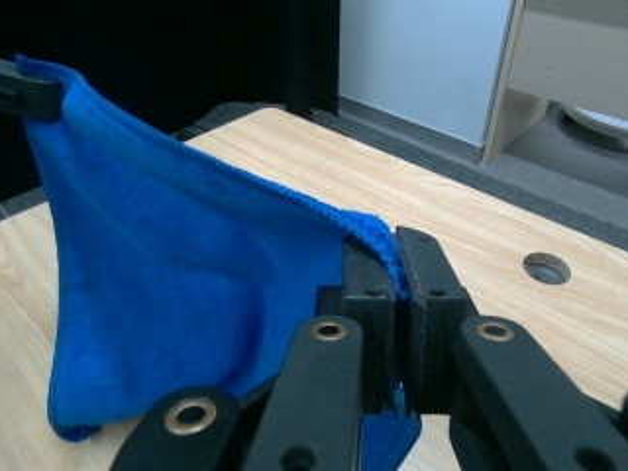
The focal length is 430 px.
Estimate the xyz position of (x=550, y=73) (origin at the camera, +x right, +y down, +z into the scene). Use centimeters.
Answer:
(79.0, -54.2, 135.7)

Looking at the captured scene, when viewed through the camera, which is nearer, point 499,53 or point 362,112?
point 499,53

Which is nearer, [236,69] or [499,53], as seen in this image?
[499,53]

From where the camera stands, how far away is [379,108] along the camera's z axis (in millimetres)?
1889

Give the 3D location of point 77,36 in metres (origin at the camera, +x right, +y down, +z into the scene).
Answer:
(-0.665, -0.564, 1.255)

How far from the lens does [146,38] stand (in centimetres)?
139.3

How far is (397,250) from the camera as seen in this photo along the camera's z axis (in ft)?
0.35

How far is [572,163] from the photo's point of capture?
162.0cm

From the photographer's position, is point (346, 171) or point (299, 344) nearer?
point (299, 344)

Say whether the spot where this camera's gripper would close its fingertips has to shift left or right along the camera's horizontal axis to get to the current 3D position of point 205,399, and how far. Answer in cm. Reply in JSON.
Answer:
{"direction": "left", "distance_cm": 3.3}

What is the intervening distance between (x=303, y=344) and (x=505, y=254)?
0.46m

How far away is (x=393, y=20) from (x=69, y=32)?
1083 mm

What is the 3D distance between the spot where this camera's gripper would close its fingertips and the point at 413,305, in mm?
31

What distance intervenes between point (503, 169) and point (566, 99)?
34.0 centimetres

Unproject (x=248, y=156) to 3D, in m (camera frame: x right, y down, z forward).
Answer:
(-0.098, -0.121, 0.659)

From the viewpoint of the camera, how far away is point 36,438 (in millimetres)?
349

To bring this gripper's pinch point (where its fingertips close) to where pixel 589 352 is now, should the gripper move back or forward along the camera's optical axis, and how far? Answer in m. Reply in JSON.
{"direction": "forward", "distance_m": 0.253}

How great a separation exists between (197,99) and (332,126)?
606 millimetres

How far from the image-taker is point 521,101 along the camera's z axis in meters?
1.62

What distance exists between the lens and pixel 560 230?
1.605ft

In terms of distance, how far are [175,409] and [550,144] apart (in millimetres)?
2024

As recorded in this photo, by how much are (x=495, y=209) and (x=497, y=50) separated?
44.33 inches

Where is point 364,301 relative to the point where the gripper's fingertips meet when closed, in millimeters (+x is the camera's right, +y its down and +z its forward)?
(-8, 6, -31)

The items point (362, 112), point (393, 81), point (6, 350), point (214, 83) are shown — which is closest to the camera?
point (6, 350)

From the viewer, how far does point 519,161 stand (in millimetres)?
1661

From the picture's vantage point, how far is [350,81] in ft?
6.31

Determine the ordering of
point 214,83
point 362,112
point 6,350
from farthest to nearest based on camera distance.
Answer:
point 362,112, point 214,83, point 6,350
